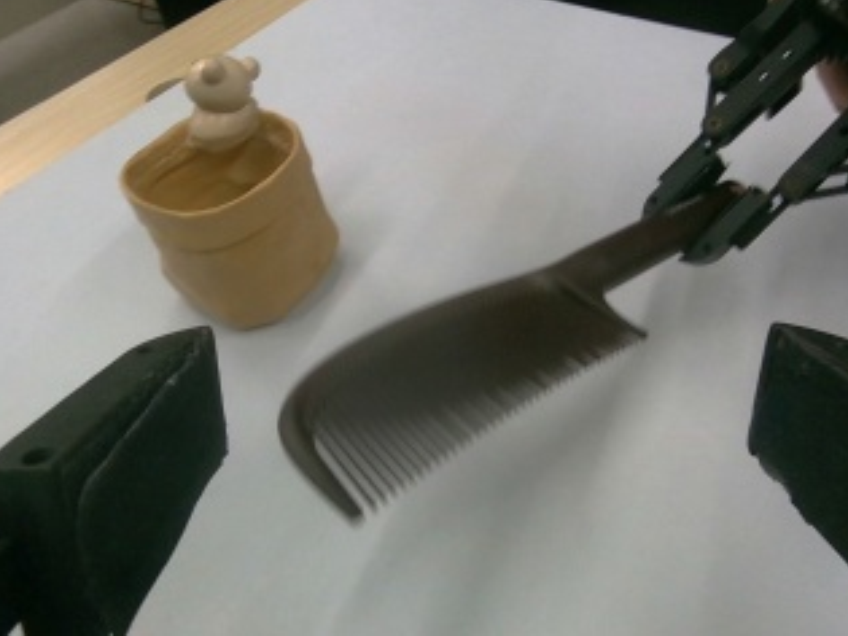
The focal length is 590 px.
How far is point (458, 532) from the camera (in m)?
0.225
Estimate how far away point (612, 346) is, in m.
0.189
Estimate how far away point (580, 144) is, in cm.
37.9
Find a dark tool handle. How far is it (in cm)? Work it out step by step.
Location: (644, 243)
Edge pixels: (643, 218), (664, 259)
Span in pixels = sqrt((664 - 643)^2 + (259 - 218)^2) = 46 px
Physical span: about 1.7 cm
Depth = focal length * physical span / span in pixels = 590 * 1.7 / 46 = 21.8 cm
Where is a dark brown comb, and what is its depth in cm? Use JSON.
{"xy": [405, 394], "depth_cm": 17.0}
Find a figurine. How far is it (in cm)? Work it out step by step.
Location: (219, 184)
Edge pixels: (190, 116), (285, 313)
Span in pixels = sqrt((285 - 190)^2 + (313 - 116)^2) = 219 px
Physical span: about 9.6 cm
Depth = focal length * physical span / span in pixels = 590 * 9.6 / 219 = 25.9 cm
